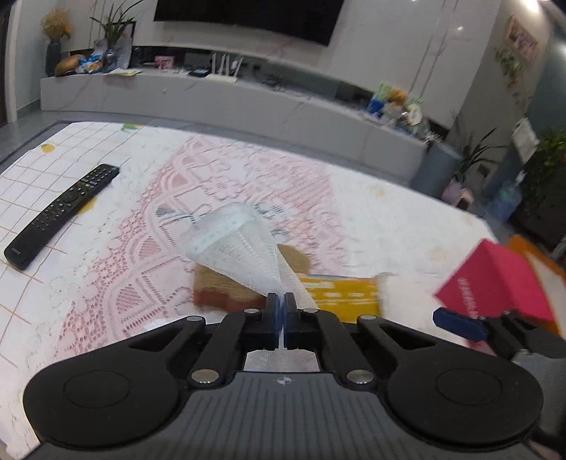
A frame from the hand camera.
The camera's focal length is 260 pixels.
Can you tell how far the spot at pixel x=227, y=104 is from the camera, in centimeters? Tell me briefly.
About 145.1 centimetres from the camera.
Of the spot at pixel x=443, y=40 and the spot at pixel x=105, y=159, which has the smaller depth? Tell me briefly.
the spot at pixel x=105, y=159
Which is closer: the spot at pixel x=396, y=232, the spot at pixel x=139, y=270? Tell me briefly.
Should be the spot at pixel x=139, y=270.
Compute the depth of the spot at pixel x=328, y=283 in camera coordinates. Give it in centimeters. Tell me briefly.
Close to 22.8 centimetres.
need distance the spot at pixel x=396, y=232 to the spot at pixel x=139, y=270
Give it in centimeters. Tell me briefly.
Roughly 38.6 centimetres in a straight line.
